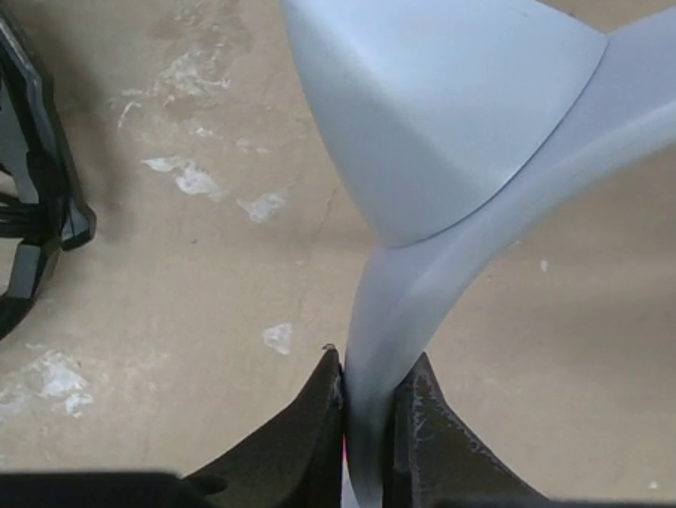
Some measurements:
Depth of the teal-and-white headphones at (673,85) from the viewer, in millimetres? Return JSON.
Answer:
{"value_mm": 83}
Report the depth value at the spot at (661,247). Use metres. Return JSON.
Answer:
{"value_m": 0.357}
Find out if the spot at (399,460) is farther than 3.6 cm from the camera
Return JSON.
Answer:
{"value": true}
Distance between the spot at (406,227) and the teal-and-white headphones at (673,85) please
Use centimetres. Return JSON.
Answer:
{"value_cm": 4.5}
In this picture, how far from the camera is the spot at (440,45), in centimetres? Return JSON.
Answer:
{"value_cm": 9.3}
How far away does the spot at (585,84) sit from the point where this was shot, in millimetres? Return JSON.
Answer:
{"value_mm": 90}
